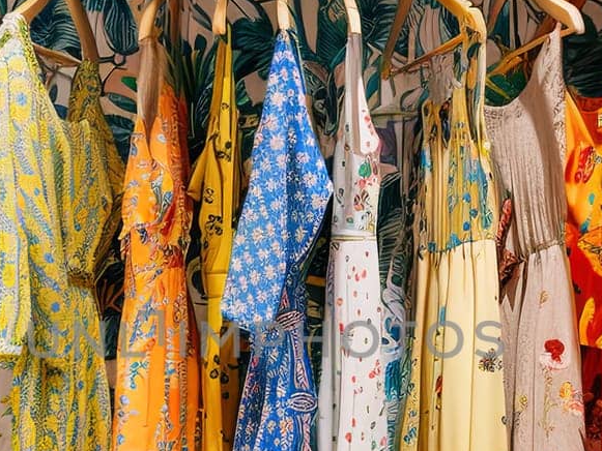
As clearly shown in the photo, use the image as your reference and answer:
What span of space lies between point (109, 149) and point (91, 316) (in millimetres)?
264

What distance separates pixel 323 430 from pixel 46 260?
1.39ft

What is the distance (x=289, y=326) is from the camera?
1.32m

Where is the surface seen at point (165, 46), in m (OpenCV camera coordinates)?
(-0.19, -0.25, 1.49)

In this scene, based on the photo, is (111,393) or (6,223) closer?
(6,223)

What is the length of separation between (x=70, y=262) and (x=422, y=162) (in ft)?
1.67

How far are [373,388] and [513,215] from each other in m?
0.30

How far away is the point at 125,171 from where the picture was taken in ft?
4.76

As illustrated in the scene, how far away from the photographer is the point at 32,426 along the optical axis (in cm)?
136

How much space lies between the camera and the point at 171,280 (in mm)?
1366

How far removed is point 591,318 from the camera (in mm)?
1317

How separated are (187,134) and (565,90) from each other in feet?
1.75

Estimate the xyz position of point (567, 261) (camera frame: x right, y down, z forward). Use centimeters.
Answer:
(34, 5, 135)

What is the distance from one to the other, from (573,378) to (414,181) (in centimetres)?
41

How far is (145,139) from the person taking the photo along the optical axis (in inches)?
54.0

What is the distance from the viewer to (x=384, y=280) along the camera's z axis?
5.02 feet

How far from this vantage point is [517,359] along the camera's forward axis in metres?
1.33

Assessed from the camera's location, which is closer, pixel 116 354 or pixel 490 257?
pixel 490 257

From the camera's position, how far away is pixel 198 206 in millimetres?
1511

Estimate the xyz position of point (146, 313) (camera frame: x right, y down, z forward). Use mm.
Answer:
(-203, 117, 1335)
